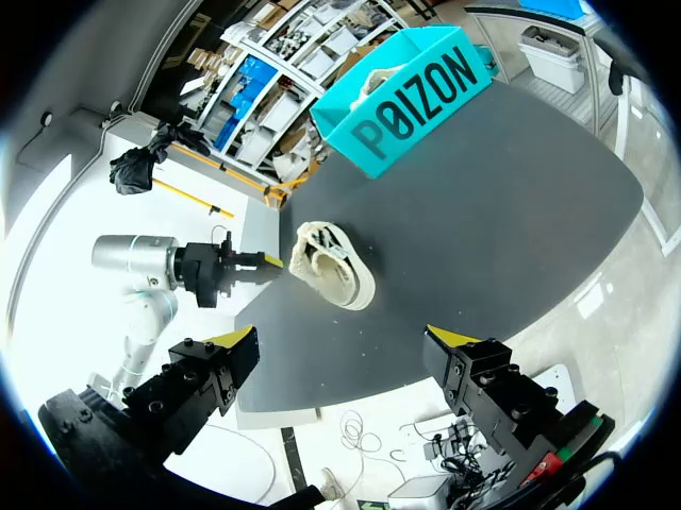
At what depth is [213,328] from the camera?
1473 mm

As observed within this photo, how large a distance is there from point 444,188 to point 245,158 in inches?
95.89

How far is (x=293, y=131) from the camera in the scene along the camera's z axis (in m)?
2.31

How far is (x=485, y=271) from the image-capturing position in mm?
262

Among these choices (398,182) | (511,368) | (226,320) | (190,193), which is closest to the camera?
(511,368)

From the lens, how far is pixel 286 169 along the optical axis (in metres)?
2.54

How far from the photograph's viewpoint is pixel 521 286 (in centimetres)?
21.7

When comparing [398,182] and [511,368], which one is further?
[398,182]

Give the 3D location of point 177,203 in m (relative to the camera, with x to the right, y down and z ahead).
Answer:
(-1.568, -0.465, 1.683)

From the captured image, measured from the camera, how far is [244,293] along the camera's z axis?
715 mm

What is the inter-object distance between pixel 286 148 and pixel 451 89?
236.9 cm

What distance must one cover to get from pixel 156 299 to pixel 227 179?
2256 mm

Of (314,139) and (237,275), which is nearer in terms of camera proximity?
(237,275)

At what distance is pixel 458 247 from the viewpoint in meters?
0.30

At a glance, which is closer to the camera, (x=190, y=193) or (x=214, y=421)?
(x=214, y=421)

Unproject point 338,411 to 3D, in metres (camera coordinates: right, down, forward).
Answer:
(-0.021, 1.019, 1.175)

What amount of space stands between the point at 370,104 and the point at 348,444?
5.329ft

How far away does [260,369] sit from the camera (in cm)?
58.6

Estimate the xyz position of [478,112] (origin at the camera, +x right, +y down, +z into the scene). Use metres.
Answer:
(0.280, -0.289, 0.333)

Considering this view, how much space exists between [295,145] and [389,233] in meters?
2.26

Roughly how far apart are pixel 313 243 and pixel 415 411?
99.7cm

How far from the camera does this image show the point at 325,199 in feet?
2.05

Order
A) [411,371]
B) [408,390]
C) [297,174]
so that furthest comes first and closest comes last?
[297,174]
[408,390]
[411,371]
